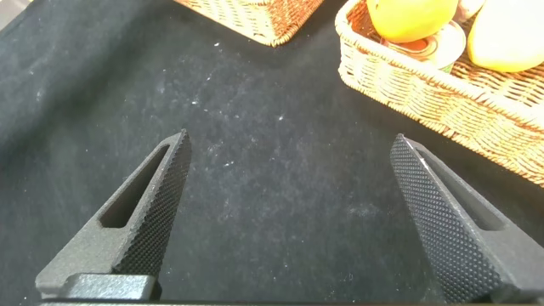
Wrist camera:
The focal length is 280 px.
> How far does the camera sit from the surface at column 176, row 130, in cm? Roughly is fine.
33cm
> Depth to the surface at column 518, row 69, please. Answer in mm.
223mm
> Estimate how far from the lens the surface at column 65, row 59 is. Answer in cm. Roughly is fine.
45cm
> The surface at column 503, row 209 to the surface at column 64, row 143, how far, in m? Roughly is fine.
0.49m
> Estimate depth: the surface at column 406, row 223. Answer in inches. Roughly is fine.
9in
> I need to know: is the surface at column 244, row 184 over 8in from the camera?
Yes
